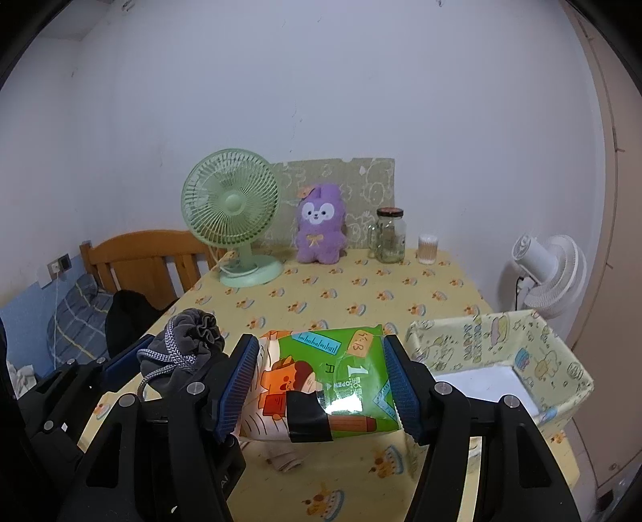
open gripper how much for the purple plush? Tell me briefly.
roughly 0.119 m
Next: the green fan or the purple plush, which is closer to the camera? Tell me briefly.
The green fan, by the look of it.
